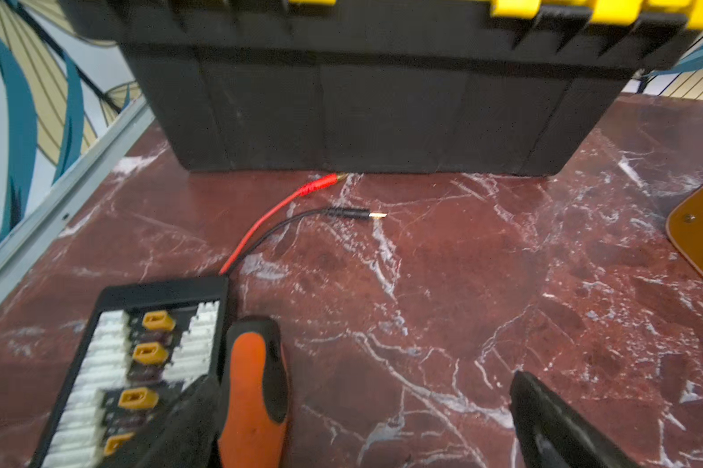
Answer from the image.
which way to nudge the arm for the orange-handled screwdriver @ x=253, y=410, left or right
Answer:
Pretty sure it's left.
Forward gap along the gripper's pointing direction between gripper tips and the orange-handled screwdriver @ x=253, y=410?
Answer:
0.6 inches from the fingertips.
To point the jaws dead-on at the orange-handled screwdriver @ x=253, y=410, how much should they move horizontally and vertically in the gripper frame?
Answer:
Shift 1.8 inches to the left and 1.5 inches down.
